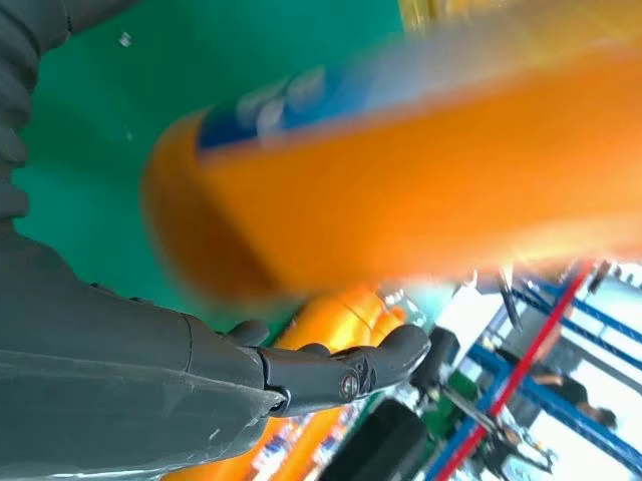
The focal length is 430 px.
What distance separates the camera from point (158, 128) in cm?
22.8

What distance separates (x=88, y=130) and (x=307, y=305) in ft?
0.845

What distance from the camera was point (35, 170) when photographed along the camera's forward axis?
193 millimetres

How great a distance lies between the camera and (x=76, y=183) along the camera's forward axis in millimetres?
210

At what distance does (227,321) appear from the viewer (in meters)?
0.350

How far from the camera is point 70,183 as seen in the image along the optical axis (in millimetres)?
208

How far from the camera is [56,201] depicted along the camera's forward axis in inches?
8.16

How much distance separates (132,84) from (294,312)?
0.262m

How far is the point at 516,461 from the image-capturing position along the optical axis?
11.398ft

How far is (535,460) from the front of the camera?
3473 millimetres

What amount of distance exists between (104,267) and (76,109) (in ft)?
0.297

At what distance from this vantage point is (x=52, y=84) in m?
0.183

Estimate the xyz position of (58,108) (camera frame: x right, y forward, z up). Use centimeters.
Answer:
(-11.5, 18.8, 5.8)

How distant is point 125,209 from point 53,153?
4.9cm

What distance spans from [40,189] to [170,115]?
0.073 m

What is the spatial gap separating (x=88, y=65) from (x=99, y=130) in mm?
30

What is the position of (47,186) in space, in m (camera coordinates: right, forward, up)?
(-0.128, 0.201, 0.025)

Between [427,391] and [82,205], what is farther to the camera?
[427,391]

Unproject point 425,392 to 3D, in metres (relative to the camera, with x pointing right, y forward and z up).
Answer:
(0.206, 0.841, -0.299)
